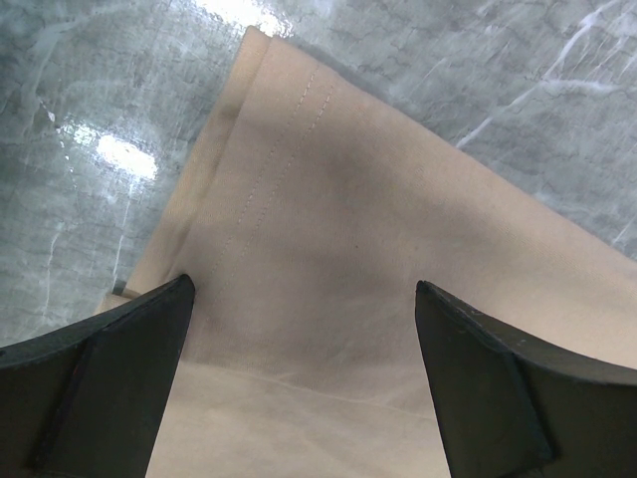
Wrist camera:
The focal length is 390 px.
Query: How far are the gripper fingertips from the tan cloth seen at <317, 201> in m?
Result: 0.033 meters
